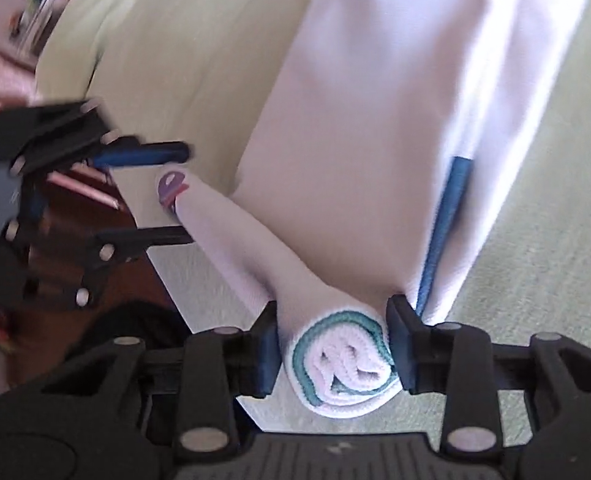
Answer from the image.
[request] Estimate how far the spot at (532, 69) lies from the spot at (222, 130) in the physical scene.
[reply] approximately 27.9 centimeters
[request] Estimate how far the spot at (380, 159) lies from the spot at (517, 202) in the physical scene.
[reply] approximately 7.0 centimeters
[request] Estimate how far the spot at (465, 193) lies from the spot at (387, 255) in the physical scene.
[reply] approximately 4.3 centimeters
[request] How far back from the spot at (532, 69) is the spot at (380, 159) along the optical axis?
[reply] approximately 4.6 centimeters
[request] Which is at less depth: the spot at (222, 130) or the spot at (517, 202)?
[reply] the spot at (517, 202)
